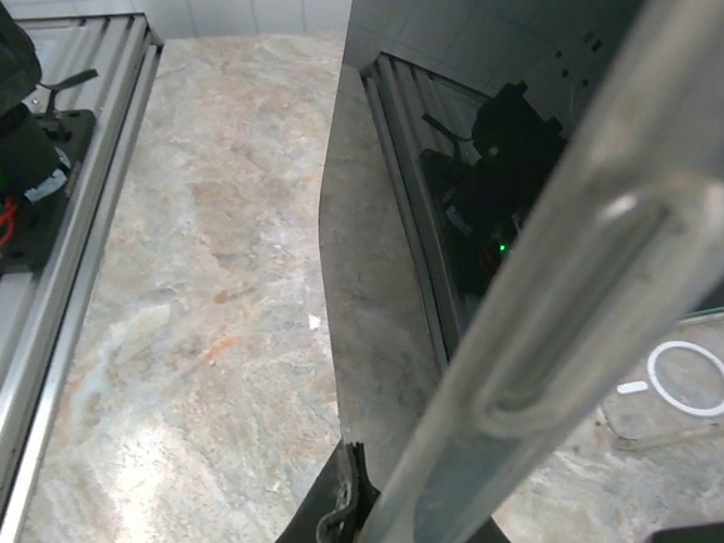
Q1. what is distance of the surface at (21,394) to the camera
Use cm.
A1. Around 32.0 centimetres

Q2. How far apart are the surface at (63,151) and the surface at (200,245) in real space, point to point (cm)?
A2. Around 17.6 centimetres

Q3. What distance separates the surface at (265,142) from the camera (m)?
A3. Around 0.474 metres

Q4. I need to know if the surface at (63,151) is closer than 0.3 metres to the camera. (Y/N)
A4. N

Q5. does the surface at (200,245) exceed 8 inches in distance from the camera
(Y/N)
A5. Y

